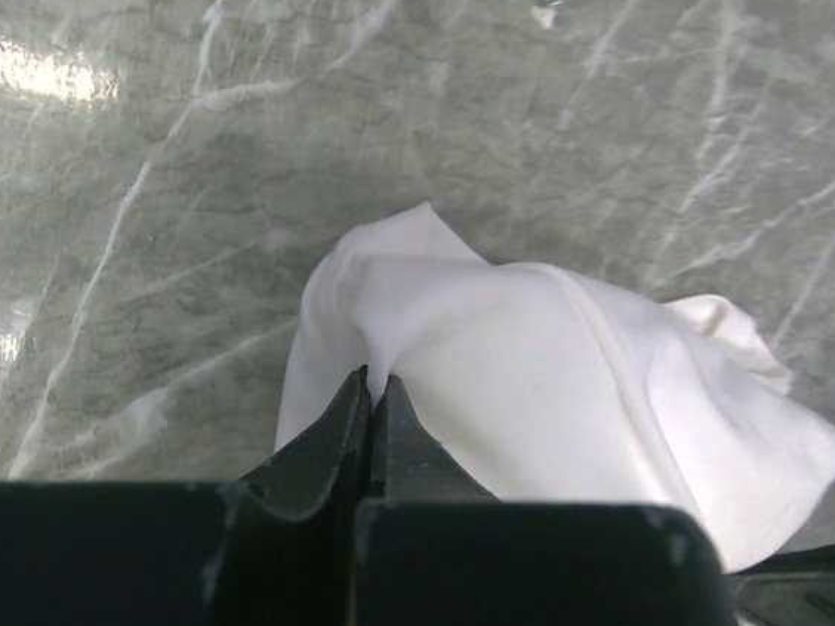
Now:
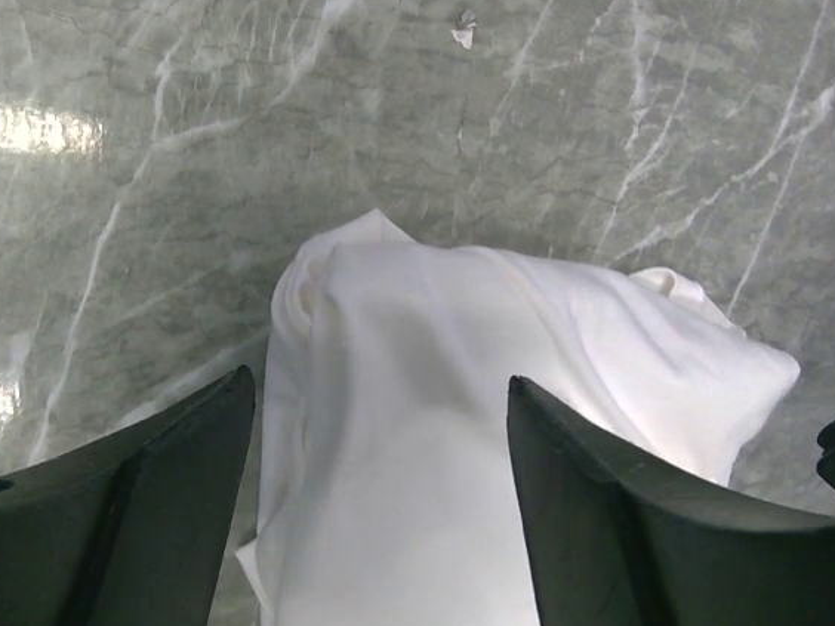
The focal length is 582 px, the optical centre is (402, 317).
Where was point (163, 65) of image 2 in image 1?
[214, 10]
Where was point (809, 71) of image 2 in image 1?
out of view
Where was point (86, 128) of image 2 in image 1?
[120, 72]
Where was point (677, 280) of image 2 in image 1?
[728, 310]
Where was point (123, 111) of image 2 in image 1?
[164, 58]
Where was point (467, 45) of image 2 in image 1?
[546, 25]
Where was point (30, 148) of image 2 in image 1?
[53, 89]
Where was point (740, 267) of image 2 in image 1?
[793, 296]
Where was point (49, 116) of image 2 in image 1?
[79, 54]
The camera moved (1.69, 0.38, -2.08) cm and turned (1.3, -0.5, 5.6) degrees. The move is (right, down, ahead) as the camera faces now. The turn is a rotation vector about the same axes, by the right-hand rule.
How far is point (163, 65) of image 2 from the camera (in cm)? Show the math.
Same point in image 1: (214, 10)
Lens distortion: small
Without the rotation = (214, 10) rotated by (-1.3, 0.5, -5.6) degrees = (194, 47)
Disparity in x = 194 − 163 = 31 px
Pixels from centre = 194 − 402 = -208 px
Depth = (focal length × move right − pixels from centre × move ahead) / disparity = (582 × 1.69 − (-208) × (-2.08)) / 31 = (983.58 − 432.64) / 31 = 550.94 / 31 = 17.8 cm
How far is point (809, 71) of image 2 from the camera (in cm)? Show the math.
Same point in image 1: out of view, so can't triangulate
Depth ≈ 30.9 cm
